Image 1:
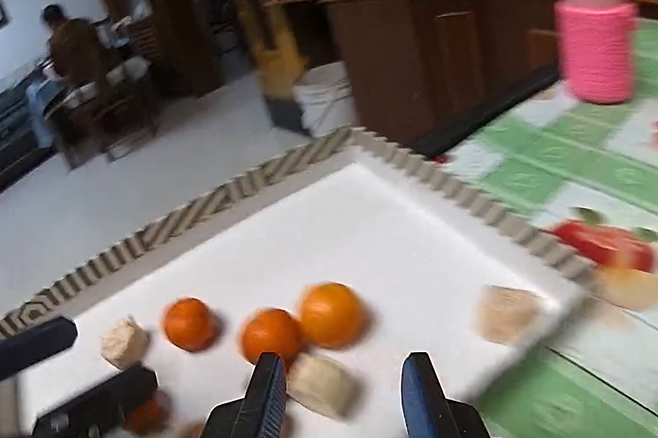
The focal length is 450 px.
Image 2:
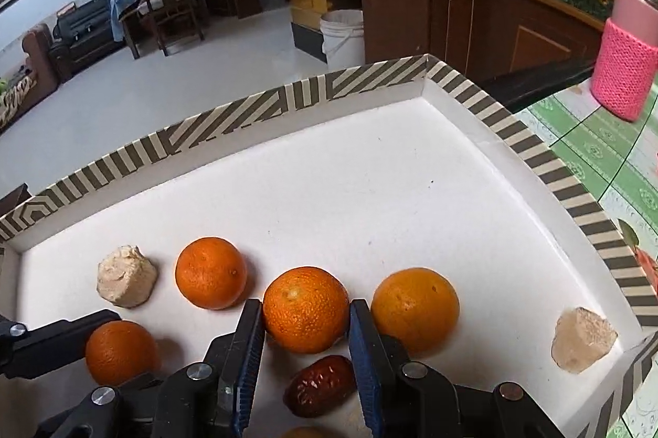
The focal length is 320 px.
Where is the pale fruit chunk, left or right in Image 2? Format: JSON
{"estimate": "left"}
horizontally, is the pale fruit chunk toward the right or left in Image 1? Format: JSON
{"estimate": "right"}
